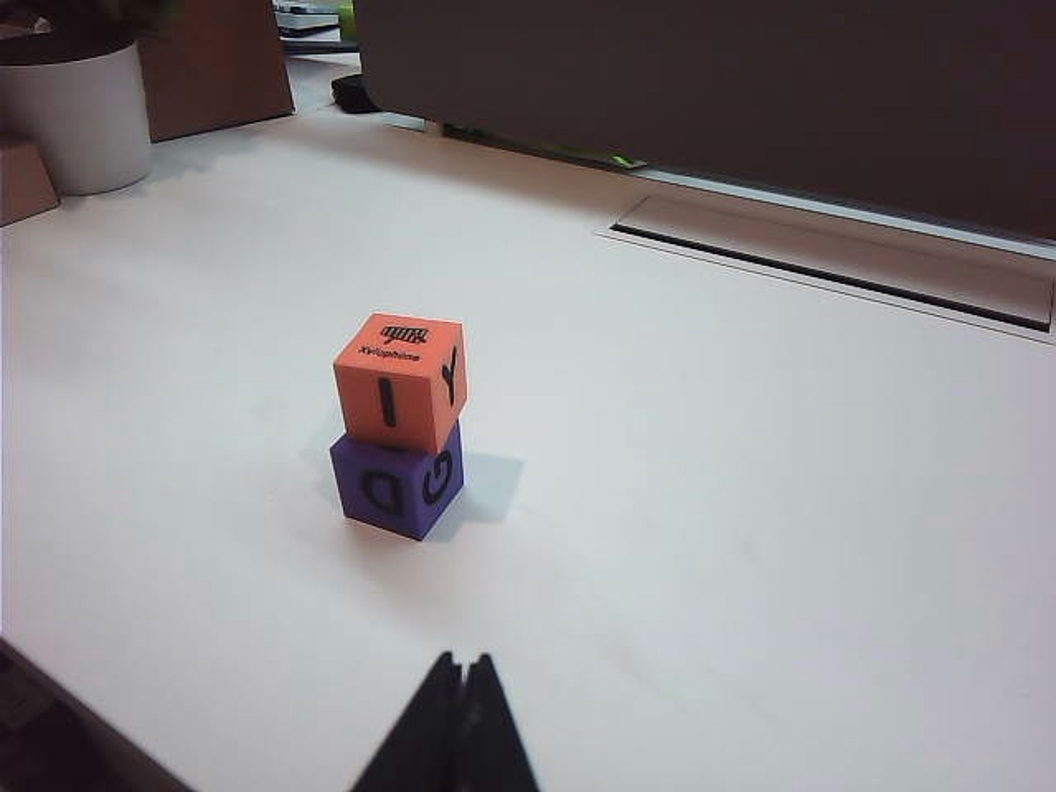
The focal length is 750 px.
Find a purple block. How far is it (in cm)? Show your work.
Position in the image: (398, 490)
Opposite edges: (340, 493), (463, 478)
Span in pixels = sqrt((463 - 340)**2 + (493 - 478)**2) = 124 px
Physical span ~ 6.8 cm
Distance from the camera = focal length * physical span / span in pixels = 750 * 6.8 / 124 = 41.1 cm
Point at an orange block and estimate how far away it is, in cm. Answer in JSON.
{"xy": [401, 370], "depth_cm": 36.1}
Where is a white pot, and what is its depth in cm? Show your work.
Position in the image: (83, 108)
Opposite edges: (65, 63), (86, 193)
Span in pixels = sqrt((86 - 65)**2 + (193 - 63)**2) = 132 px
Physical span ~ 13.3 cm
Distance from the camera = focal length * physical span / span in pixels = 750 * 13.3 / 132 = 75.6 cm
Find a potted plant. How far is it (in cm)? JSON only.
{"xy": [71, 78], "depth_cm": 72.4}
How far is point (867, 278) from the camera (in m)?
0.642
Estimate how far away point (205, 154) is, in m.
0.898
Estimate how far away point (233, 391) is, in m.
0.516
